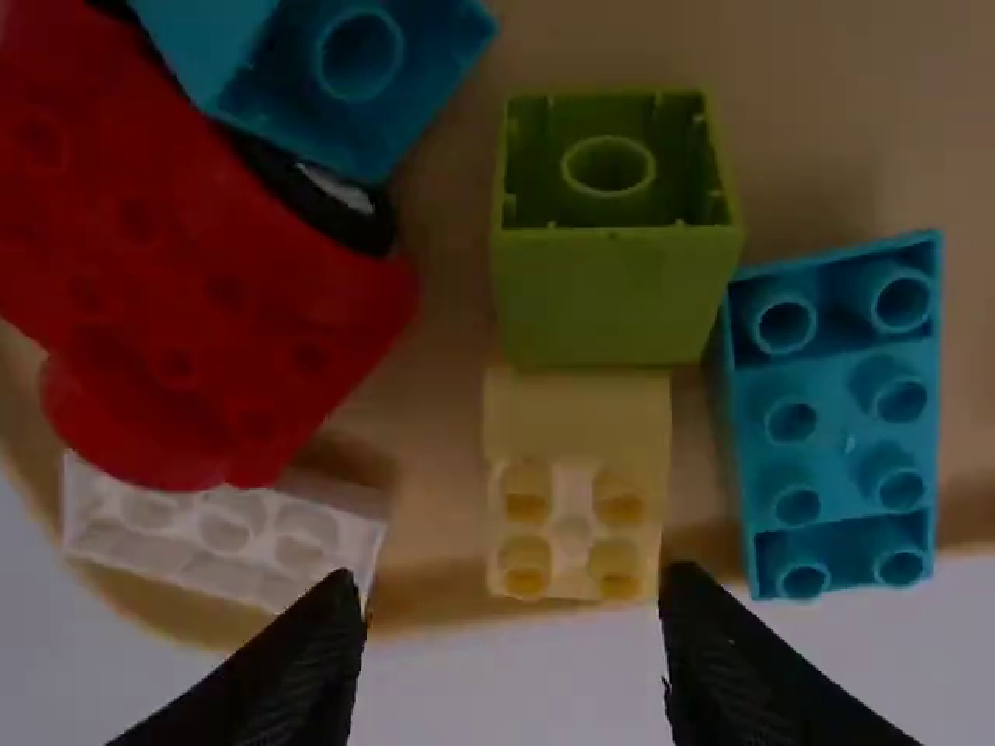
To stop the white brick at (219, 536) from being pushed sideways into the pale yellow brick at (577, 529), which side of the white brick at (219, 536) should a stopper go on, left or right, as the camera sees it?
Right
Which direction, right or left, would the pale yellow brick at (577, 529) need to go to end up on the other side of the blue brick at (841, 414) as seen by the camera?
Right
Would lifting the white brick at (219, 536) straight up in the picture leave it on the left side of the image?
Yes
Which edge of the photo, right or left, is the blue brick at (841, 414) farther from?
Left
